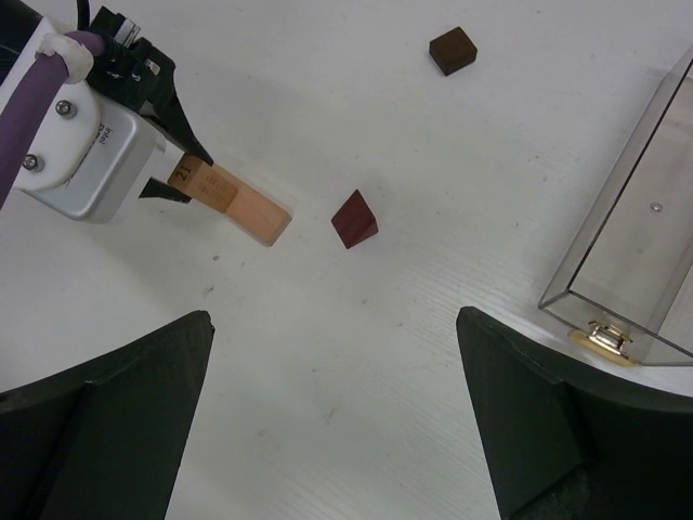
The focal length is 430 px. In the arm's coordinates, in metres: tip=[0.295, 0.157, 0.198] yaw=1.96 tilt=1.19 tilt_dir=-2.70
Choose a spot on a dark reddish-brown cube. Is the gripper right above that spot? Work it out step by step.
Dark reddish-brown cube: at (354, 222)
Spot straight below the gripper: (377, 361)
Gap right in the image ≈ -0.013 m
Gap up in the image ≈ 0.103 m
Image right, in the arm's axes = (cos(yaw), sin(yaw)) = (cos(1.96), sin(1.96)) = (-0.379, 0.925)
Image up, in the arm's axes = (-sin(yaw), cos(yaw)) = (-0.925, -0.379)
Move = gap right × image right + gap up × image up = -0.013 × (-0.379, 0.925) + 0.103 × (-0.925, -0.379) = (-0.090, -0.051) m
Goal = tip + move = (0.295, 0.157) + (-0.090, -0.051) = (0.205, 0.106) m
Distance to move = √((-0.090)² + (-0.051)²) = 0.103 m
Lined up (within 0.02 m)? 0.103 ≥ 0.02, so no
